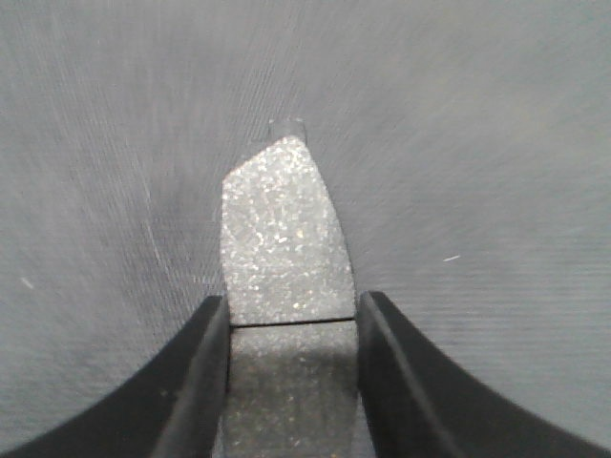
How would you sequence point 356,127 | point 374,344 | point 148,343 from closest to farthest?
point 374,344
point 148,343
point 356,127

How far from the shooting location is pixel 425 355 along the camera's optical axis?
8.7 cm

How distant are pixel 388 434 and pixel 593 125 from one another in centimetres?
17.6

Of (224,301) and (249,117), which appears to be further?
(249,117)

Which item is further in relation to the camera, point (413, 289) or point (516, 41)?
point (516, 41)

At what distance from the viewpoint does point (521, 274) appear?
19.2 centimetres

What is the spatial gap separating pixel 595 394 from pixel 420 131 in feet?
0.412

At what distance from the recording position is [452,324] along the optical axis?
0.186 m

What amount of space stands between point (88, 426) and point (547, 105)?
0.208m

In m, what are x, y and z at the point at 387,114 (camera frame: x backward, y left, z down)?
(-0.195, -0.038, -0.039)

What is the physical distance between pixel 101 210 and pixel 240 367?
3.65 inches

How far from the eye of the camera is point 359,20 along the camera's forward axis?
7.86 inches

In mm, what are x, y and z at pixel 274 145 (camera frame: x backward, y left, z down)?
(-127, 5, -17)

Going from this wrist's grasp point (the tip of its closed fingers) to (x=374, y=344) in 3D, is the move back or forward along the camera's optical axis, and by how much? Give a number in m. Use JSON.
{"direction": "back", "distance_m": 0.019}

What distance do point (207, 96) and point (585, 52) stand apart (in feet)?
0.542

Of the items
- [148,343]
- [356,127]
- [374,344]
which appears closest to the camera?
[374,344]

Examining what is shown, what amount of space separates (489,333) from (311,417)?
0.102m

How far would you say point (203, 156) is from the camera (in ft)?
0.603

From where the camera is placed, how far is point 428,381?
7.9 centimetres

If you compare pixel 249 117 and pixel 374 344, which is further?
pixel 249 117

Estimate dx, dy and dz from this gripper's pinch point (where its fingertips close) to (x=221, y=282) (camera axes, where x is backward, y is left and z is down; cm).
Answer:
(-5.8, 2.8, -0.2)

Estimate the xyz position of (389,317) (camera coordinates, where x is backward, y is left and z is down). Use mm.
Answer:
(-102, -20, 24)

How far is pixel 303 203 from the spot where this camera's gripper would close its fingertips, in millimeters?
31

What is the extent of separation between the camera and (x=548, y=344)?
0.621 feet

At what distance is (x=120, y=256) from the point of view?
0.574 ft

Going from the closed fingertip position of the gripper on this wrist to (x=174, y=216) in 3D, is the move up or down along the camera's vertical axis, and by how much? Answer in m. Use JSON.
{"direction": "up", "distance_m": 0.027}

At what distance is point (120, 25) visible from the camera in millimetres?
187
